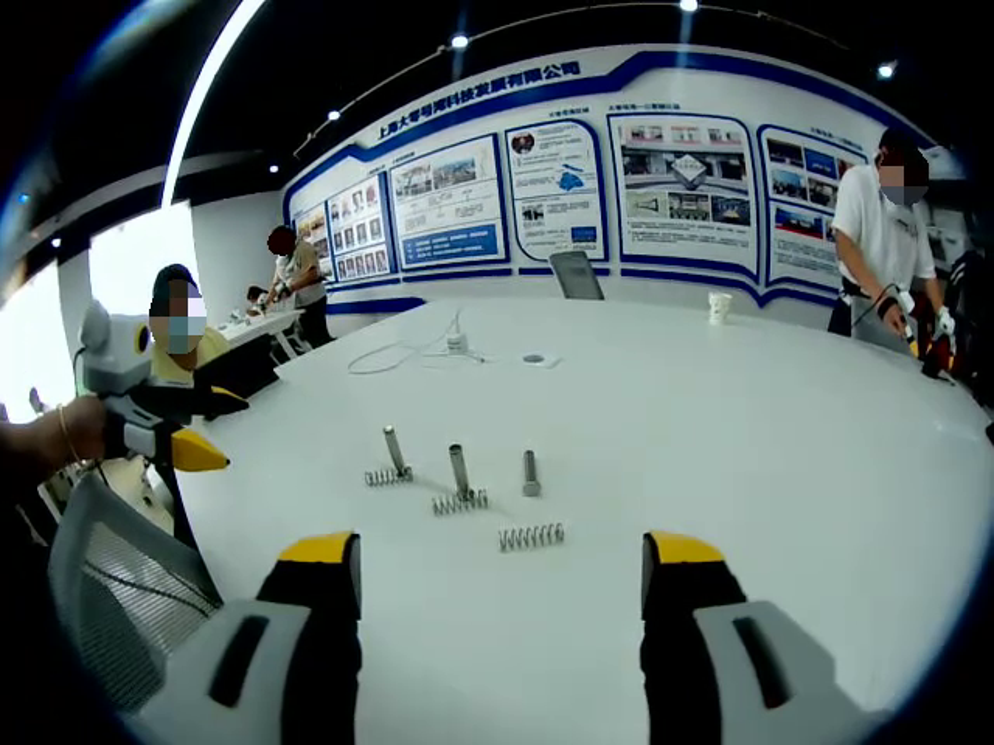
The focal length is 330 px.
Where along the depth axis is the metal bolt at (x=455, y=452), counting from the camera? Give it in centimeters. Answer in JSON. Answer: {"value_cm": 28}
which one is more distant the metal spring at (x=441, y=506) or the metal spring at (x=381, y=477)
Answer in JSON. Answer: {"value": "metal spring at (x=381, y=477)"}
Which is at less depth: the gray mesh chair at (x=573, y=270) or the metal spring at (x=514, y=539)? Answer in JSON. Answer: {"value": "metal spring"}
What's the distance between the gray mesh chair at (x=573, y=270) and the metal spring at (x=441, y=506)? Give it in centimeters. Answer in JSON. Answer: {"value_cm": 139}
